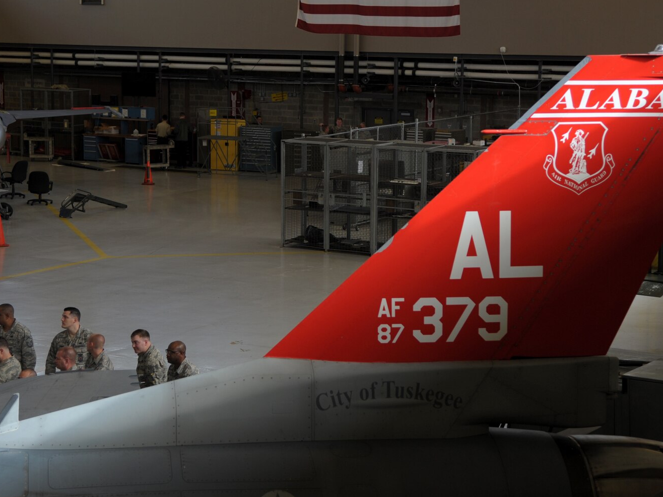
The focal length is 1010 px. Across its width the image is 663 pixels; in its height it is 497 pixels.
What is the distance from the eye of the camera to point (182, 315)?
53.6 ft

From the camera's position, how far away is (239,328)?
51.5 feet

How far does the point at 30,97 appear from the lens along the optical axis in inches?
1528

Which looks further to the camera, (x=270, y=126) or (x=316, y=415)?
(x=270, y=126)

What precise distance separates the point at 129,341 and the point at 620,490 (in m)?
10.1

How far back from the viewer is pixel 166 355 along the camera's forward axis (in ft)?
43.2

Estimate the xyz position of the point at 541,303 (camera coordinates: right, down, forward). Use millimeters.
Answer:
(1246, 328, 6142)

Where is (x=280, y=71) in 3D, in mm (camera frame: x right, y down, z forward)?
(-1732, -6003, 34090)

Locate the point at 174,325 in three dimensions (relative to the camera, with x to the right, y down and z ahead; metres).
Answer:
(-2.46, 1.21, 15.74)

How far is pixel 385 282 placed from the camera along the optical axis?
606 centimetres

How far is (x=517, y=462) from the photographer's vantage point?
6.09 meters

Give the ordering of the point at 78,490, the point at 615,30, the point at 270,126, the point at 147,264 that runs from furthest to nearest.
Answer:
the point at 270,126
the point at 615,30
the point at 147,264
the point at 78,490

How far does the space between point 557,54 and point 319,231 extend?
11204 mm

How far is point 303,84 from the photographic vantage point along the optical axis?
1330 inches

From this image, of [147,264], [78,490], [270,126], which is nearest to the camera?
[78,490]

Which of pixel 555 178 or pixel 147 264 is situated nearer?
pixel 555 178

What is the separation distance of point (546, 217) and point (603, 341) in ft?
2.91

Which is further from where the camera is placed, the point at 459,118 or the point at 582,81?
the point at 459,118

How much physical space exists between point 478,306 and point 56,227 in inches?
762

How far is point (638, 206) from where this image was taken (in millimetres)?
6074

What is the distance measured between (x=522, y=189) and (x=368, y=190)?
631 inches

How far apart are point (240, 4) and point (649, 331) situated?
71.9 ft

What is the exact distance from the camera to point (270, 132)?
33963 millimetres
